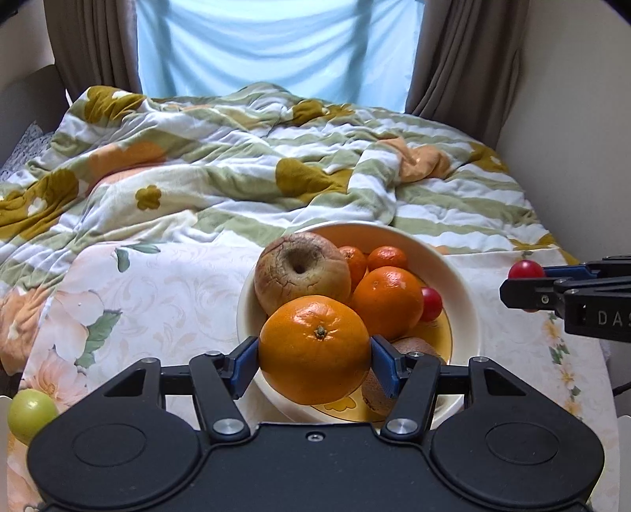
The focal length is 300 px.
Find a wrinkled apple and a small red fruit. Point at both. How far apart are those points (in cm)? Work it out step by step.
Wrinkled apple: at (302, 272), depth: about 20.0 cm
Small red fruit: at (432, 303), depth: about 23.3 cm
Offset across the image: about 11.0 cm
Depth offset = 23.3 - 20.0 = 3.3 cm
Straight-line distance = sqrt(offset across the image^2 + depth offset^2) = sqrt(11.0^2 + 3.3^2) = 11.5 cm
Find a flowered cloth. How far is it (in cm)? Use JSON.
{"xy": [158, 299], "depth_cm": 24.6}
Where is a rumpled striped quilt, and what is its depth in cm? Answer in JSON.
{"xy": [276, 177], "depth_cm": 61.3}
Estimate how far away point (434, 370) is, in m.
0.088
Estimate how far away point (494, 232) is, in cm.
58.7
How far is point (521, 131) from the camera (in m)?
0.866
